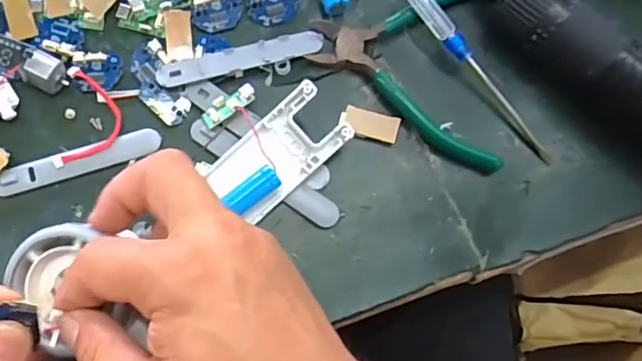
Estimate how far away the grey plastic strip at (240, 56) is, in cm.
31.5
